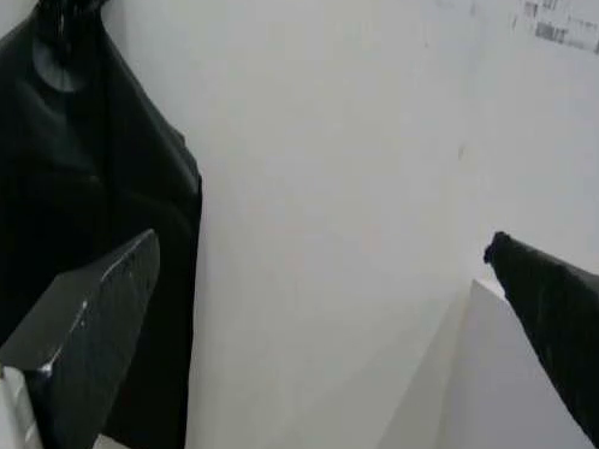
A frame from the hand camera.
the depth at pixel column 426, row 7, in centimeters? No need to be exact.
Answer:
Estimated at 45 centimeters.
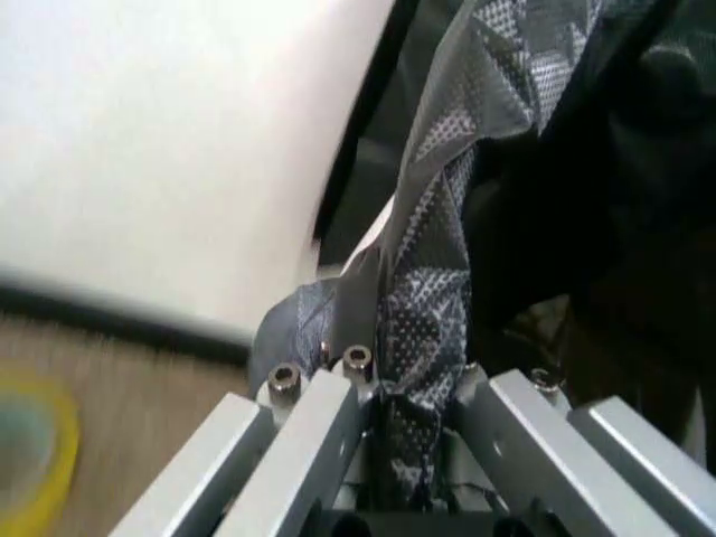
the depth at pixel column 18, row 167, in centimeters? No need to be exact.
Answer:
Estimated at 32 centimeters.
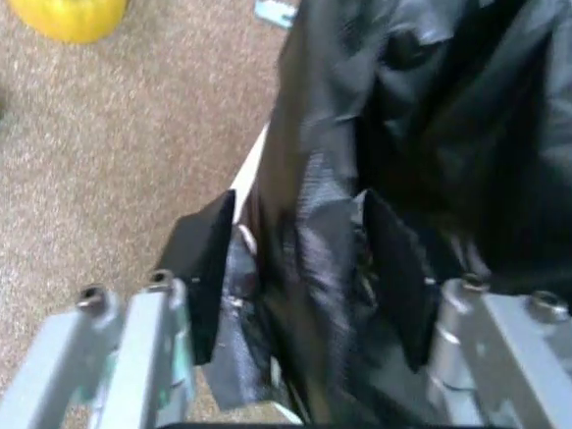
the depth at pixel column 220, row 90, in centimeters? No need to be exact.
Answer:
Estimated at 39 centimeters.
